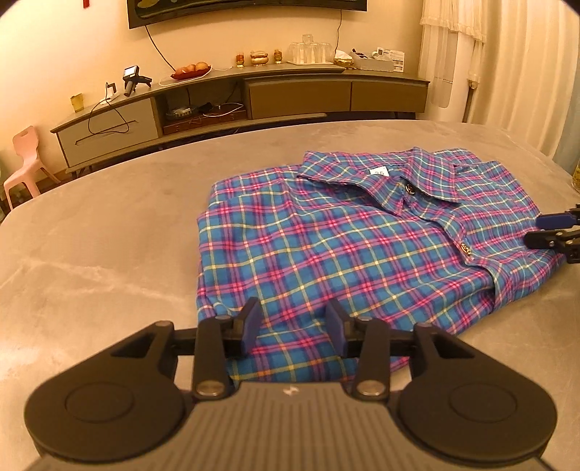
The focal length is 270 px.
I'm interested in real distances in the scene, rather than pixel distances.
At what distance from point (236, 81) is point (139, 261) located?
157.4cm

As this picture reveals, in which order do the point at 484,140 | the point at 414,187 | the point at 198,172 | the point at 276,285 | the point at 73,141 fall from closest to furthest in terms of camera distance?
the point at 276,285 < the point at 414,187 < the point at 198,172 < the point at 484,140 < the point at 73,141

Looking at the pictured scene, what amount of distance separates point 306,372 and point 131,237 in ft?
0.726

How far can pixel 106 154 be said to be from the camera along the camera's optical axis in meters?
1.322

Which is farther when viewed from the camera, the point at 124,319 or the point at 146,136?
the point at 146,136

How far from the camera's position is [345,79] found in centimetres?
136.4

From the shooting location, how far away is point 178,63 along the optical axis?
136.1cm

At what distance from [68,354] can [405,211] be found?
309 mm

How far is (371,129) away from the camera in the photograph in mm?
465

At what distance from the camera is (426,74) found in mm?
1526

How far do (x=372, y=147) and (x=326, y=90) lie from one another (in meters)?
1.253

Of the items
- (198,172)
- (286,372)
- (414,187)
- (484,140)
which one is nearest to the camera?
(286,372)

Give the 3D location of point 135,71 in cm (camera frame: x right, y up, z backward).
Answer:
(-90.8, 102.8, -114.2)

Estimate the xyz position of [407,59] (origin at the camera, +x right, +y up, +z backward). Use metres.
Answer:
(0.920, 1.498, -1.636)

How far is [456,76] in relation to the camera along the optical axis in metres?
1.374

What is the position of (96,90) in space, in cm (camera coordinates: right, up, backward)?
(-133.5, 107.8, -127.3)

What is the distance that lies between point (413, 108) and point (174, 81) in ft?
5.210

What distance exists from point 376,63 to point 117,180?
73.92 inches

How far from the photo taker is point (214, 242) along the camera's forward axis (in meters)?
0.194

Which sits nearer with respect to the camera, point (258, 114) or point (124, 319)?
point (124, 319)

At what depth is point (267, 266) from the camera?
0.185m

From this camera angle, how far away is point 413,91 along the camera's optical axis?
4.889ft

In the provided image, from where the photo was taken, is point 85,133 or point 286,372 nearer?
point 286,372
